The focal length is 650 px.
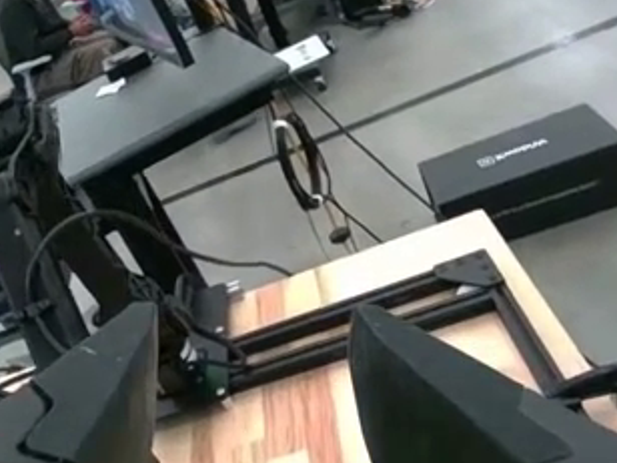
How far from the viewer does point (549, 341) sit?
670 mm

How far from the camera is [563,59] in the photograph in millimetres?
2927

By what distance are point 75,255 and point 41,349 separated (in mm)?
157

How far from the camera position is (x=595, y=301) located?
184.9 centimetres

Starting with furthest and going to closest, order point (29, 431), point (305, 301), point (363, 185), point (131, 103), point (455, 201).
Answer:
point (363, 185) > point (455, 201) > point (131, 103) > point (305, 301) > point (29, 431)

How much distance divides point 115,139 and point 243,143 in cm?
216.5

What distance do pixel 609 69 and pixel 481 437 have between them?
2979 millimetres

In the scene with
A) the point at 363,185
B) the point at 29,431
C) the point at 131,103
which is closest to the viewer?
the point at 29,431

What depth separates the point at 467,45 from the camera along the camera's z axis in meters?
3.362

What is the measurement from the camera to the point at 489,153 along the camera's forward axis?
217.8cm

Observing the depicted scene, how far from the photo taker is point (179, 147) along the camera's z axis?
114.5cm

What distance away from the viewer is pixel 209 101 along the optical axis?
1.148 m

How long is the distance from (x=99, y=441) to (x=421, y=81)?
10.779 ft

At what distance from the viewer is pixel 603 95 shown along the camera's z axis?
103.28 inches

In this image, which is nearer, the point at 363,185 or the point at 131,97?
the point at 131,97

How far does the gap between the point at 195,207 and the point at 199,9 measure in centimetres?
151.5

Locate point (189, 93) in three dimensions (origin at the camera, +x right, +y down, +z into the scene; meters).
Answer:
(-0.229, -0.264, 1.222)

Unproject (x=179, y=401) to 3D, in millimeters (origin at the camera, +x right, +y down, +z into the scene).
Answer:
(-155, 202, 763)

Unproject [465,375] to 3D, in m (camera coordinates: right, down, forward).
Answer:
(0.018, 0.017, 0.082)

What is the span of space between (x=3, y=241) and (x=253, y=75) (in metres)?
0.761

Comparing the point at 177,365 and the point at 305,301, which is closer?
the point at 177,365

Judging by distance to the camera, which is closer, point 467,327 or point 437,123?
point 467,327

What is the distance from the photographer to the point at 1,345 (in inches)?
66.94
